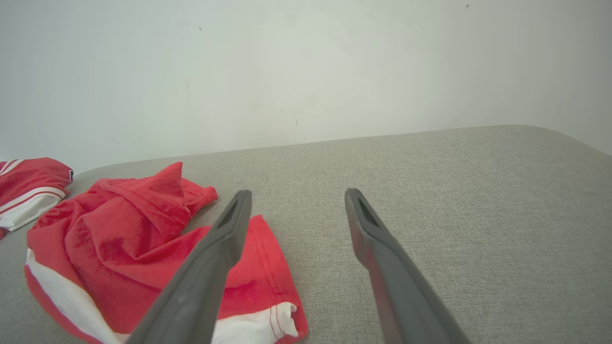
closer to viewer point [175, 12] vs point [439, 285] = point [439, 285]
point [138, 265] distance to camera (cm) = 19
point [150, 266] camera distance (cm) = 19
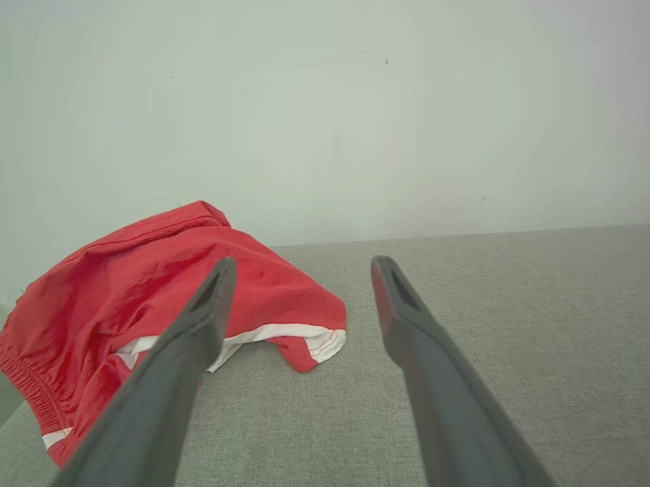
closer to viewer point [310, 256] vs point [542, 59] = point [310, 256]
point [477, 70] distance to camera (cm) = 56
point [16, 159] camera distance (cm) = 62
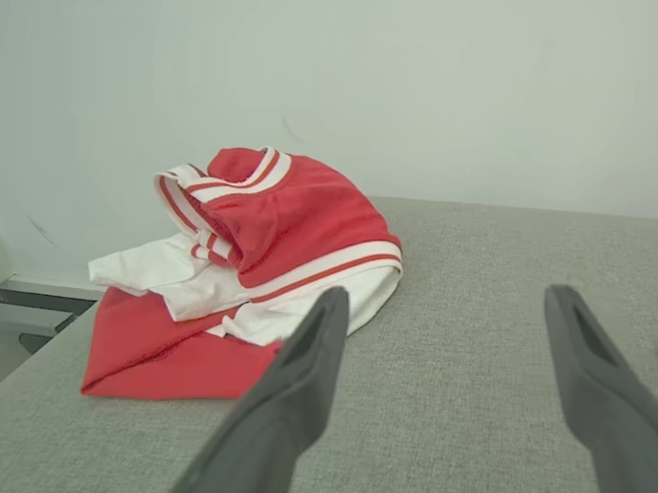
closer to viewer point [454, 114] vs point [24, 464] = point [24, 464]
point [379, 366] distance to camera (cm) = 27
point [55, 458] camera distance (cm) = 26
